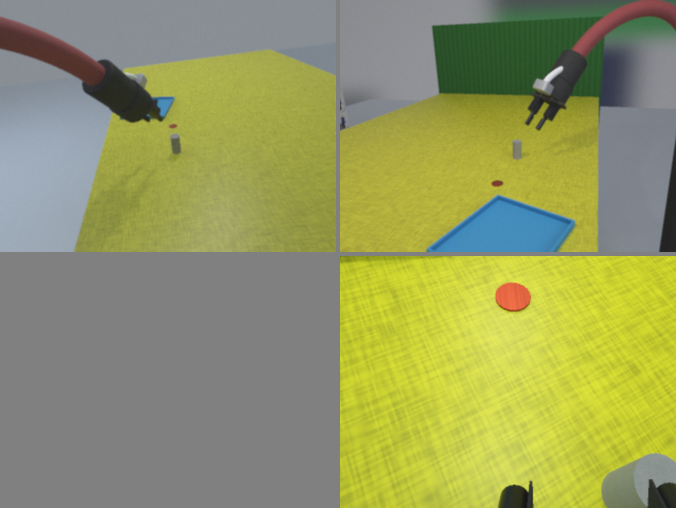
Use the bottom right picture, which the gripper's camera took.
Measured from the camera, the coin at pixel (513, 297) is 216 millimetres away.
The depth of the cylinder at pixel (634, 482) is 126 millimetres.
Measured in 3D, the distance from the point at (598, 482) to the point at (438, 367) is 115 millimetres.
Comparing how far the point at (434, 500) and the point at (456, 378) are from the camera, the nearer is the point at (434, 500).
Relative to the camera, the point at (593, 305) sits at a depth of 218 millimetres.
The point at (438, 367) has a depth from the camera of 195 millimetres.
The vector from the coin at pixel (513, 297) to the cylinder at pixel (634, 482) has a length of 144 millimetres.
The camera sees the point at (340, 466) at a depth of 172 millimetres.
